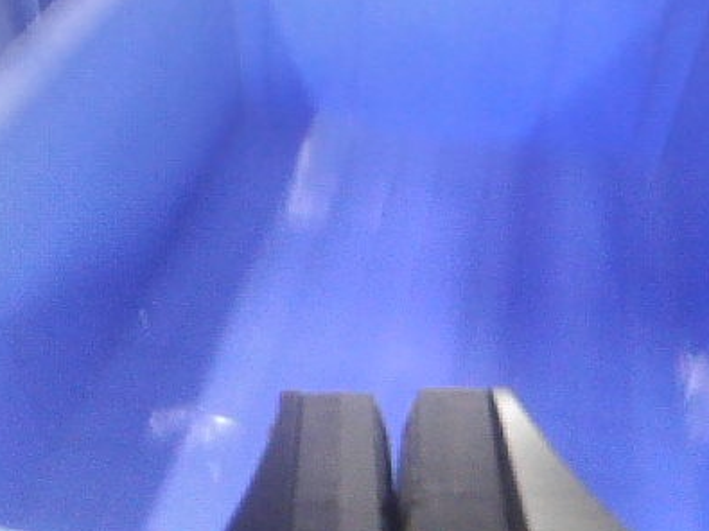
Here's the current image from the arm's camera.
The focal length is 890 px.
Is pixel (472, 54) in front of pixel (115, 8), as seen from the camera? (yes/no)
No.
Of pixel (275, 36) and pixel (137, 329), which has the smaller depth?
Pixel (137, 329).
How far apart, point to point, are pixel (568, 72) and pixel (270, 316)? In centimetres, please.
26.5 centimetres.
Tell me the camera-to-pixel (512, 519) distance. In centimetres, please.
9.0 centimetres.
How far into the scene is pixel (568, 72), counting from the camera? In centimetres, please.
59.5 centimetres.
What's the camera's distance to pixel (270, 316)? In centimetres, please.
51.1 centimetres.
